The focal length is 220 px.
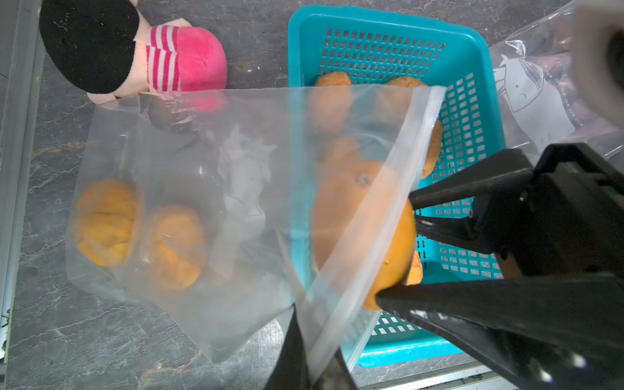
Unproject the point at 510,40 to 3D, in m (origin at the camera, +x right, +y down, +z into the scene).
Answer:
(0.348, -0.238, 0.381)

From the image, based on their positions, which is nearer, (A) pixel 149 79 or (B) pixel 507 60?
(A) pixel 149 79

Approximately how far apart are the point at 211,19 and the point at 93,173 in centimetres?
26.8

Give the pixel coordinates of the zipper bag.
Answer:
(188, 169)

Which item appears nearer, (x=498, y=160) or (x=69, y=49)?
(x=498, y=160)

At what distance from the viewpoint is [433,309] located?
0.316ft

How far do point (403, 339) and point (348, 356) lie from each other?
0.141 metres

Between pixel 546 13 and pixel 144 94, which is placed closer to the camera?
pixel 144 94

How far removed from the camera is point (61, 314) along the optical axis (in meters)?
0.254

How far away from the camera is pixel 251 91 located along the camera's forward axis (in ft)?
1.043

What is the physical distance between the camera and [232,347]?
0.276 m

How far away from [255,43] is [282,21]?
0.060m

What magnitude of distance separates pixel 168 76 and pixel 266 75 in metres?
0.132

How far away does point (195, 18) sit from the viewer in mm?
339

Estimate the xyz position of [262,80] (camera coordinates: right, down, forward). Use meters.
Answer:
(-0.076, -0.154, 0.340)

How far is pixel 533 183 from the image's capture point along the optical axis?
0.106m

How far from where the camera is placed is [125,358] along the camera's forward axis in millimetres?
258

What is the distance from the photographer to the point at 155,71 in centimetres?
26.6
